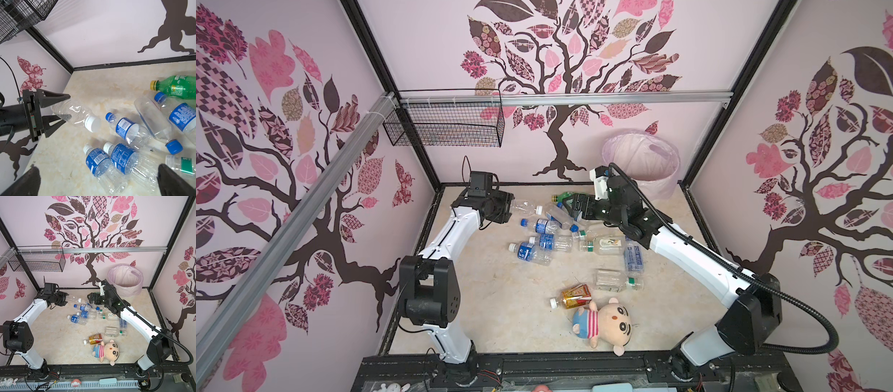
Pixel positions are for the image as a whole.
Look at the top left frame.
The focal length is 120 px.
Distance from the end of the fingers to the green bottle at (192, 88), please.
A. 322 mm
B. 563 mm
A
